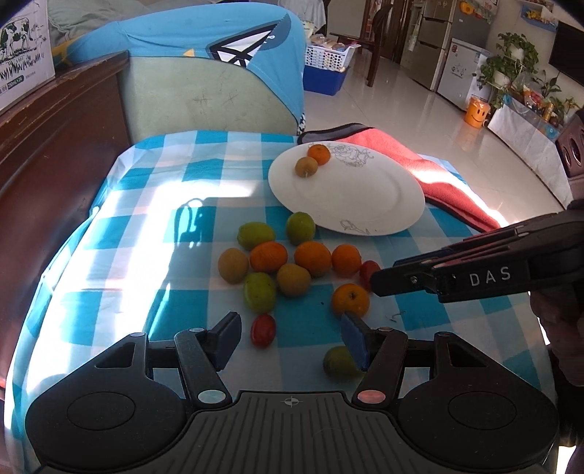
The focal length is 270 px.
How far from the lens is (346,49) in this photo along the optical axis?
4.361 feet

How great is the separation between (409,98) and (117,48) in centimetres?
232.4

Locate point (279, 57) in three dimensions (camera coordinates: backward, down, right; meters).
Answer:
(-0.346, -0.302, -0.022)

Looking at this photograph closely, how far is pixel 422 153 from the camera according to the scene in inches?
47.68

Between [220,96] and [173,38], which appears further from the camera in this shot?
[220,96]

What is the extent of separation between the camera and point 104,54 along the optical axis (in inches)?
11.02

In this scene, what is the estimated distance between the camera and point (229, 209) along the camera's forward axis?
0.995 ft

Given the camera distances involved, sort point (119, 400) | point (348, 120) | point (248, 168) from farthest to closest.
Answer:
1. point (348, 120)
2. point (248, 168)
3. point (119, 400)

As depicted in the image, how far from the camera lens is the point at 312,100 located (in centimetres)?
150.8

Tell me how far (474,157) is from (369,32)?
3.461m

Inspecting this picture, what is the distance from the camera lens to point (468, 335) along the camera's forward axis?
0.721ft

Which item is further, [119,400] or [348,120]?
[348,120]

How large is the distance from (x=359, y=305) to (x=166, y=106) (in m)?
0.431

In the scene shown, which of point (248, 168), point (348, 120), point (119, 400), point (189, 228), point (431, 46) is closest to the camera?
point (119, 400)

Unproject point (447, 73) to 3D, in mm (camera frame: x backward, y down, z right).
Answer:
(-2077, -1879, 1626)

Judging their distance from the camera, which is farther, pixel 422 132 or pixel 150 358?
pixel 422 132

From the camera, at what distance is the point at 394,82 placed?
228.3cm

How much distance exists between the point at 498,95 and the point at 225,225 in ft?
8.908

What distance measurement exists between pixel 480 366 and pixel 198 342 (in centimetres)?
9.5

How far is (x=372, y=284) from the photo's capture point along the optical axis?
181 mm

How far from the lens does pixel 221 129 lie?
17.06 inches

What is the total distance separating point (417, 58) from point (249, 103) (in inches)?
132.50

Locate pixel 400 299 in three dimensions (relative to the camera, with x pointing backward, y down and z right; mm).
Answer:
(-240, 45, 101)
